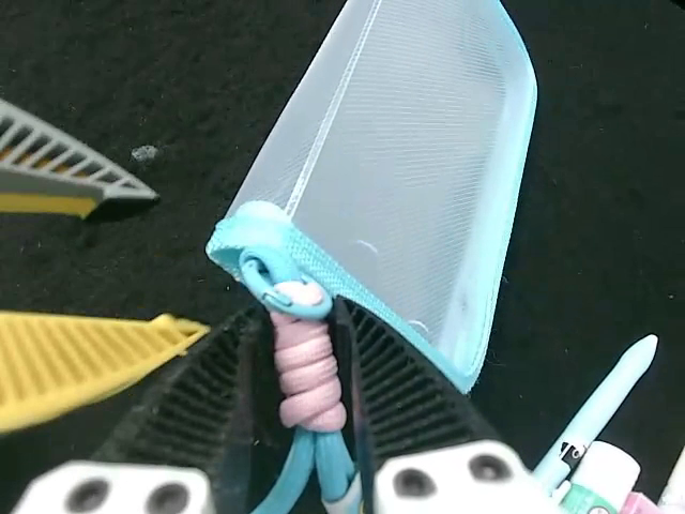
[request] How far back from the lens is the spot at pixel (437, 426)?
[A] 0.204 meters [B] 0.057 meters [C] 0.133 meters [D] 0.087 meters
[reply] D
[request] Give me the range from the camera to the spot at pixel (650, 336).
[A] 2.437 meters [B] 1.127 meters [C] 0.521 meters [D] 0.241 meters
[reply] D
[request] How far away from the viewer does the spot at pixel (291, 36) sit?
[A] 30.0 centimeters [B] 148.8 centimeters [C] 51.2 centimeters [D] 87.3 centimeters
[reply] A
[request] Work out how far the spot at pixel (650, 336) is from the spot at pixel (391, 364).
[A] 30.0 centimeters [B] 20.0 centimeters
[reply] B
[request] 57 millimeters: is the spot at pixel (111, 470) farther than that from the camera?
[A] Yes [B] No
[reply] A
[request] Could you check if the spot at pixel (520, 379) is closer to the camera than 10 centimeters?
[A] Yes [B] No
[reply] B
